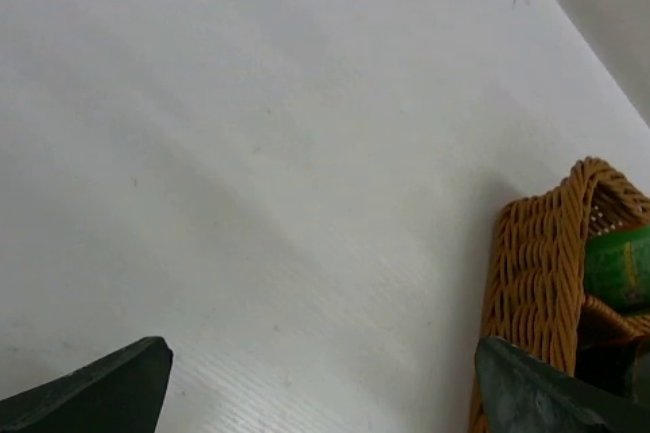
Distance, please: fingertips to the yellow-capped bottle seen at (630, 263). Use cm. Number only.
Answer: 21.6
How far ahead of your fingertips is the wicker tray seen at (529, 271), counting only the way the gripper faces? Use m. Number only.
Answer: 0.118
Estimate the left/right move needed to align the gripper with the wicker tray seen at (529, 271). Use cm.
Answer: 11.5 right
